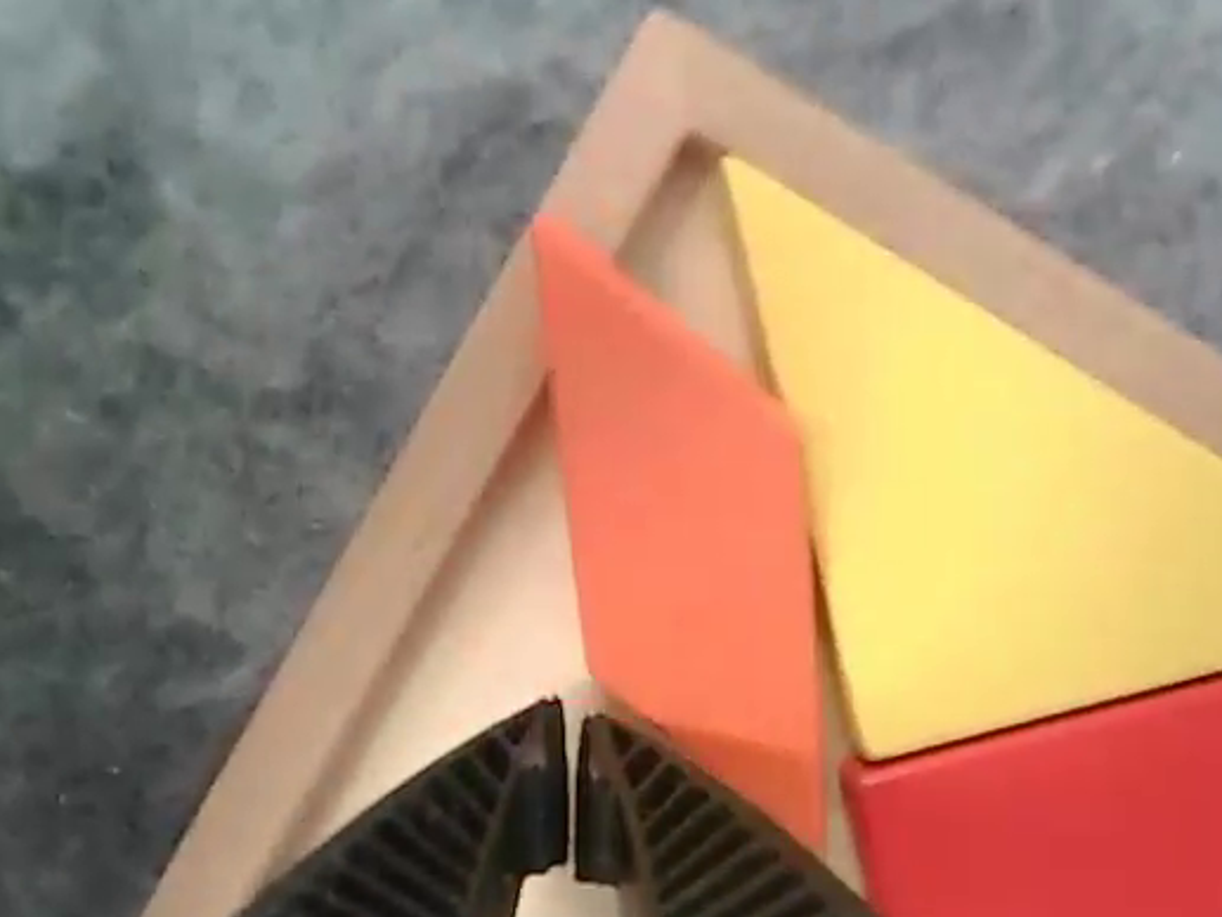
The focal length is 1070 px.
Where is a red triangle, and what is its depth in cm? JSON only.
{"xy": [1107, 854], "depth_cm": 12.0}
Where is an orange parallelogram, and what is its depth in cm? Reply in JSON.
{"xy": [681, 570], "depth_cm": 11.5}
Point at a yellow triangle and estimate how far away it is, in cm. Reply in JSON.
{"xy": [1012, 523], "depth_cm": 11.8}
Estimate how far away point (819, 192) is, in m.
0.119
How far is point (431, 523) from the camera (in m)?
0.120
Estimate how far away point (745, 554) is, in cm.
11.3
